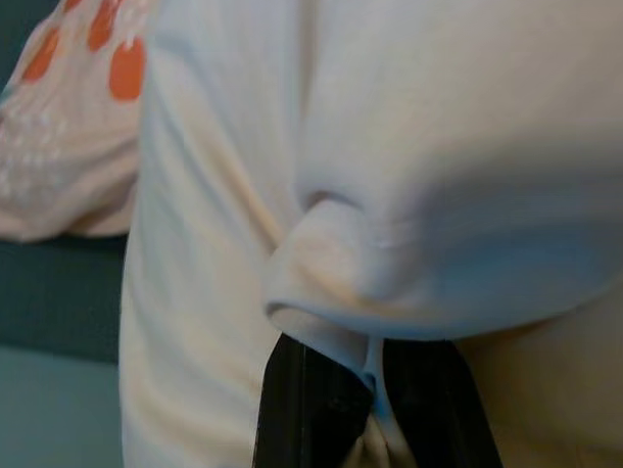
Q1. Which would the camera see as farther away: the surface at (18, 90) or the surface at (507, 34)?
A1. The surface at (18, 90).

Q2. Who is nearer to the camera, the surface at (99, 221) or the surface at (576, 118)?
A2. The surface at (576, 118).

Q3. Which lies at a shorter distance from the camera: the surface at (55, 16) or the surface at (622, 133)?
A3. The surface at (622, 133).

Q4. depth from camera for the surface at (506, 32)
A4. ~6.8 centimetres.

